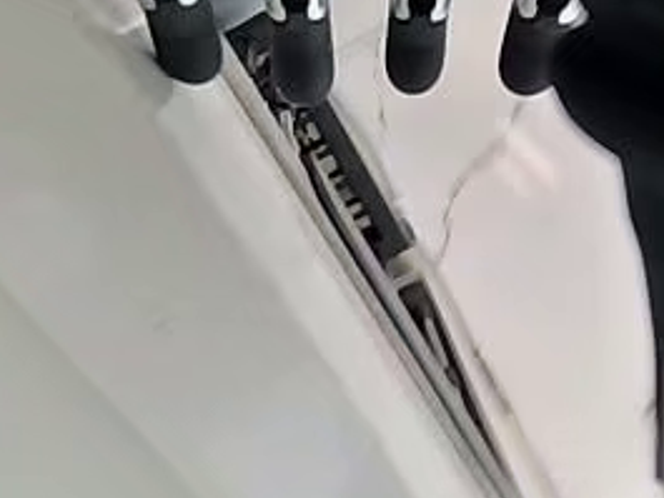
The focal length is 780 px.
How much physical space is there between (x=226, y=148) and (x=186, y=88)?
0.055ft

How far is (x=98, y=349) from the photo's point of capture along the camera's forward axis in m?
0.20

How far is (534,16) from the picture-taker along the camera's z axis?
0.15 metres

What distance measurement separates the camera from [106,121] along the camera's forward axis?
0.536 feet

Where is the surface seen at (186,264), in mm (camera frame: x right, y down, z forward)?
(-34, 4, 186)

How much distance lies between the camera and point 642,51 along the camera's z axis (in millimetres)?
59

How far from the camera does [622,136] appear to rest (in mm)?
61

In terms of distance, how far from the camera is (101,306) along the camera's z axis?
0.19m

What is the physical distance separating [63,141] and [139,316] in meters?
0.05

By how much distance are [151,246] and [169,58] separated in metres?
0.05

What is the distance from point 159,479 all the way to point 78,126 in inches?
4.24

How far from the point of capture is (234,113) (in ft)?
0.58

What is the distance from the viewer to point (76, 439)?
0.718ft

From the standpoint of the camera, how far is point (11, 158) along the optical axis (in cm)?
17.4

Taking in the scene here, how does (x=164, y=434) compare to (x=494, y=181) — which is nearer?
(x=164, y=434)

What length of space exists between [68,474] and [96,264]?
74 mm

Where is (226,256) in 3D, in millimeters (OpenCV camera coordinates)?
(-25, 2, 185)

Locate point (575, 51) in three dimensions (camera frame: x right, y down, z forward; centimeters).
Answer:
(2.0, -1.7, 6.4)

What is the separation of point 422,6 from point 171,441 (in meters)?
0.13
